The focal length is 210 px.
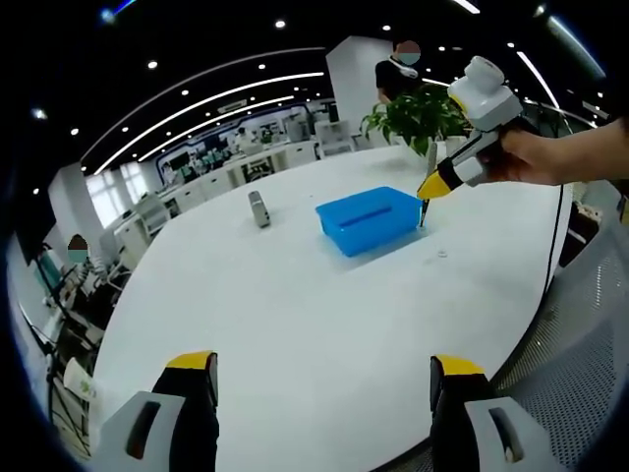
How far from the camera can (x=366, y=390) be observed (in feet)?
0.538

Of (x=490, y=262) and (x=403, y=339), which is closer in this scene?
(x=403, y=339)

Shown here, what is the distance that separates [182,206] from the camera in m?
2.152

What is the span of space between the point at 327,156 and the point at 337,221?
2.507 m

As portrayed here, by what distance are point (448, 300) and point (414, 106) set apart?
638 millimetres

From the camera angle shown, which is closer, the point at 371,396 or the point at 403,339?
the point at 371,396

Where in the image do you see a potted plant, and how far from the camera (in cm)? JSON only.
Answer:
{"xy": [417, 114], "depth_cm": 49.8}

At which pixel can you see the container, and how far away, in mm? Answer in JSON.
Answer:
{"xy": [365, 240], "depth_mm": 324}

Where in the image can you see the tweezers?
(424,211)

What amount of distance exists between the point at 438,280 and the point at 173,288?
50.1 cm

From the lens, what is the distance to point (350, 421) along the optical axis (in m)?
0.142

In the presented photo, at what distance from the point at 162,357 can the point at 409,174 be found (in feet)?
2.639

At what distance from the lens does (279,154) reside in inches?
102.08

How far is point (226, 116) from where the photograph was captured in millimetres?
3995

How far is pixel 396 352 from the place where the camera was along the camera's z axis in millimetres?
190

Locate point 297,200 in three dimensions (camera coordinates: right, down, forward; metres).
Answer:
(-0.086, -0.168, 0.603)

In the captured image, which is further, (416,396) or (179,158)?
(179,158)

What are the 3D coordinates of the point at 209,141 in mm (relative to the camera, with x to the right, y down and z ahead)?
(-2973, -2940, 4105)

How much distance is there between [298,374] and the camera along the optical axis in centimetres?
19.1

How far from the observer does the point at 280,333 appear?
237mm
